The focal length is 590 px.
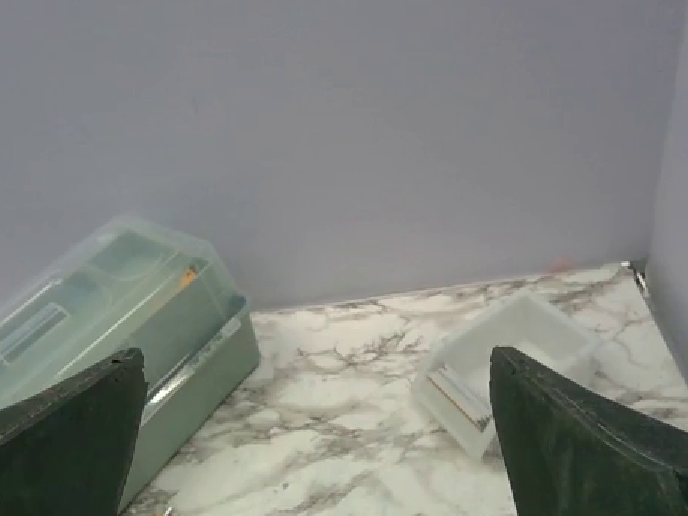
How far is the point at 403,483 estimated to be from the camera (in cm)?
63.1

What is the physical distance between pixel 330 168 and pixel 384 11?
19.8cm

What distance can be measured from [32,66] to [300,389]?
0.497 metres

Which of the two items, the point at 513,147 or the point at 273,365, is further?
the point at 273,365

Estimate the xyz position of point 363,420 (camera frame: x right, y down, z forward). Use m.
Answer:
(0.023, 0.197, 0.704)

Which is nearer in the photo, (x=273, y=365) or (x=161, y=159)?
(x=161, y=159)

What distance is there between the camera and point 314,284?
34.10 inches

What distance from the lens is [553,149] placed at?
71.5 centimetres

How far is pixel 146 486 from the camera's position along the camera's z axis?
692 mm

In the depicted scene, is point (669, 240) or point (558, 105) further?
point (669, 240)

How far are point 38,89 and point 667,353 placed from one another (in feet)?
2.620

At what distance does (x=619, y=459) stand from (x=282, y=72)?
0.637 meters

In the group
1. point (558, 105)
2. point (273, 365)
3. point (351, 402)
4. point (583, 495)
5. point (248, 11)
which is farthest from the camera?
point (273, 365)

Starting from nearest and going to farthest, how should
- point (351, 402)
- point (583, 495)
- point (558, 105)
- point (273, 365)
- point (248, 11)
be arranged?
point (583, 495)
point (248, 11)
point (558, 105)
point (351, 402)
point (273, 365)

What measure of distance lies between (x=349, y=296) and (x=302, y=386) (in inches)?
6.75

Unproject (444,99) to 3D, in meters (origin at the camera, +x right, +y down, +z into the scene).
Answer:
(0.114, -0.179, 0.678)

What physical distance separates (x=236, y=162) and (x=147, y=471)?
389 mm

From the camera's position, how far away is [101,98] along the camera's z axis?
2.252ft

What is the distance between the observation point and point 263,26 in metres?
0.630

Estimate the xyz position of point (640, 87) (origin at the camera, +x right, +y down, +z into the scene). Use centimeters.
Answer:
(33.0, -18.9, 66.1)

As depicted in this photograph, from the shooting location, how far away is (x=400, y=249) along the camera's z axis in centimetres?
82.2

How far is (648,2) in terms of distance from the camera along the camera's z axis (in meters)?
0.602

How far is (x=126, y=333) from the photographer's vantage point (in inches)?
24.17
